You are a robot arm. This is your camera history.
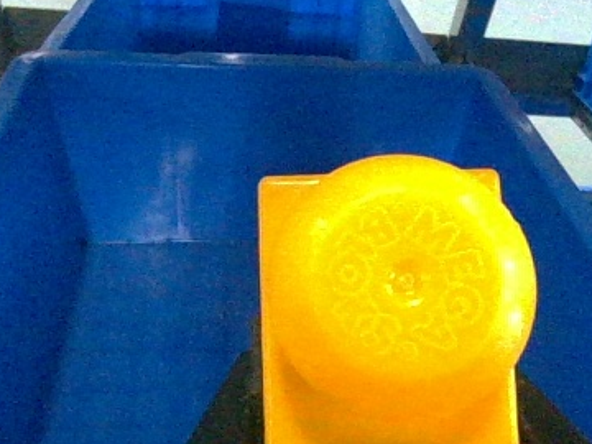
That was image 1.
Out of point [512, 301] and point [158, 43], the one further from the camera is point [158, 43].
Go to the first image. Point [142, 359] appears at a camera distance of 49.2 centimetres.
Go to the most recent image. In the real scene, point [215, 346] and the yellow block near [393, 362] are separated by 45.2 centimetres, point to point.
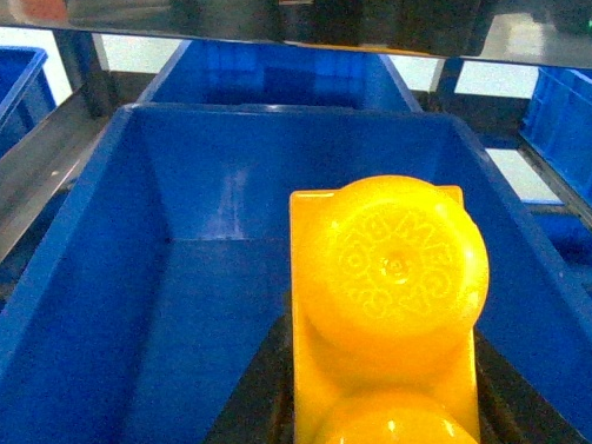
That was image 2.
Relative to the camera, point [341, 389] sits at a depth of 7.1 centimetres.
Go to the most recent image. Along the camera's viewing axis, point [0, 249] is 61.3 centimetres out.
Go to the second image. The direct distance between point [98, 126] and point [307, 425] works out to 91.4 centimetres.
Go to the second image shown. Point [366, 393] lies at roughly 7.1 centimetres from the camera.
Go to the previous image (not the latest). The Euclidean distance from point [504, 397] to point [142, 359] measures 45.0 centimetres.
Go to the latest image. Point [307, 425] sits 7.0 centimetres from the camera.
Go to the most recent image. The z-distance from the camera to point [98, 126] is 88.6 centimetres.
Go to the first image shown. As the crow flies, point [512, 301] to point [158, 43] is 90.4 centimetres.
